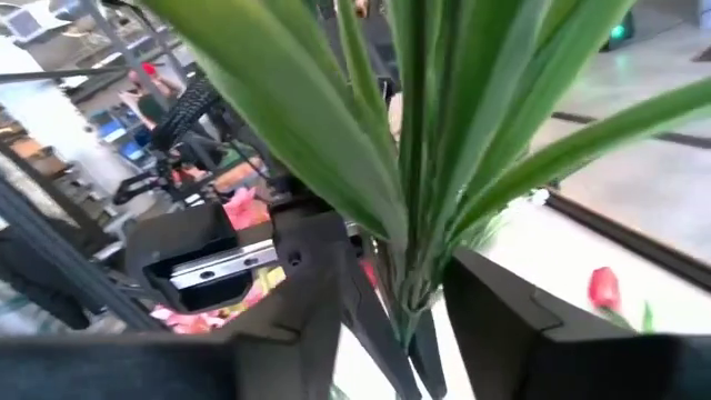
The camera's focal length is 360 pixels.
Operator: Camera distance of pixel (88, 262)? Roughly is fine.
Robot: Roughly 59 cm.
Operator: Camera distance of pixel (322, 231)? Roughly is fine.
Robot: Roughly 15 cm.
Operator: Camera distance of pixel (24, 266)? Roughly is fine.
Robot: Roughly 195 cm.
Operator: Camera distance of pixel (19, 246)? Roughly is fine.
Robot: Roughly 196 cm.
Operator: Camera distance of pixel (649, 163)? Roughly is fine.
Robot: Roughly 165 cm.
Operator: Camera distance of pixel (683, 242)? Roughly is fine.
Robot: Roughly 128 cm.
